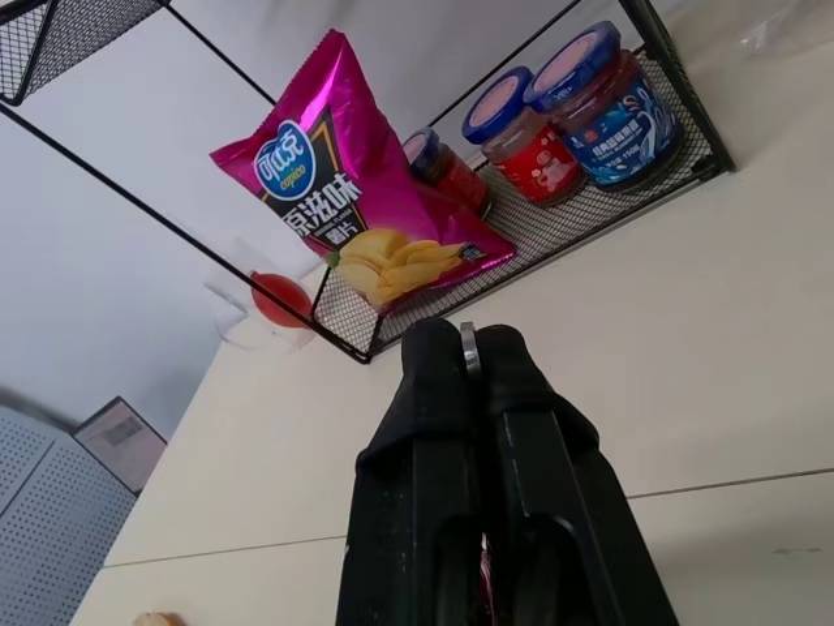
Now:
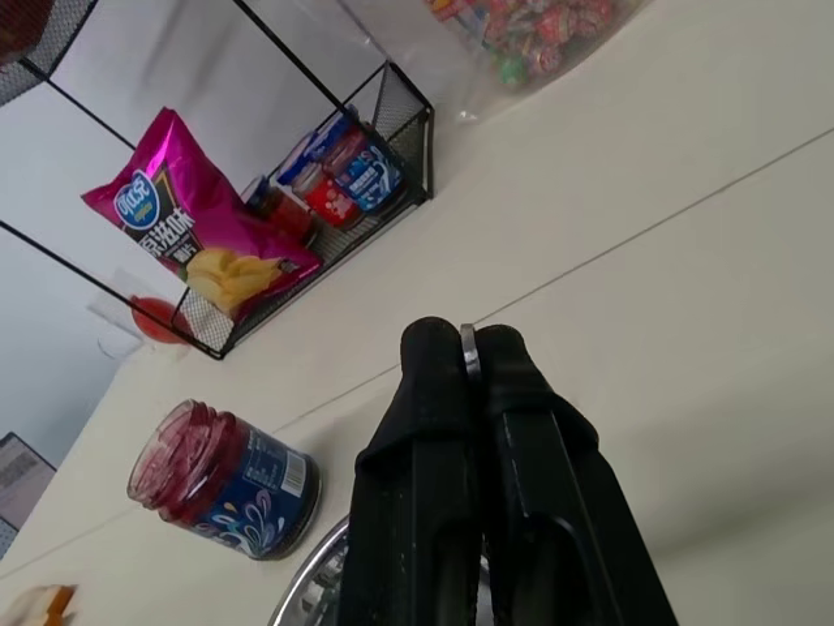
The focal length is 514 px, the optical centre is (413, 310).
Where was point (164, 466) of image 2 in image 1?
out of view
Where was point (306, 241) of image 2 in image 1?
[480, 218]
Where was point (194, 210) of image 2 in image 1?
[362, 177]
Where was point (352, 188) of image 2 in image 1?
[597, 151]
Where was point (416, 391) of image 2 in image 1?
on the gripper
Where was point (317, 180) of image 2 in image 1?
[527, 137]
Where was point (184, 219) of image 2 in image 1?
[347, 189]
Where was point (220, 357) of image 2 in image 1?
[366, 361]
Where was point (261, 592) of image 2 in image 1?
out of view
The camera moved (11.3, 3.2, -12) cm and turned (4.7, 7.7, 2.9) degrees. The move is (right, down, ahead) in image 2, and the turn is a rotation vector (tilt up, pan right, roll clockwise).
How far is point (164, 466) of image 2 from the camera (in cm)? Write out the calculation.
Match in image 1: out of view, so can't triangulate
Estimated depth ≈ 24.6 cm
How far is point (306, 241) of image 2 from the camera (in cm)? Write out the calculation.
Match in image 1: (480, 218)
Lens distortion: small
Without the rotation = (480, 218) rotated by (-4.7, -7.7, -2.9) degrees = (407, 260)
Disparity in x = 407 - 306 = 101 px
Pixels from centre = 407 - 413 = -6 px
Depth = (focal length × move right - pixels from centre × move ahead) / disparity = (514 × 11.3 - (-6) × (-12)) / 101 = (5808.2 - 72) / 101 = 5736.2 / 101 = 56.8 cm
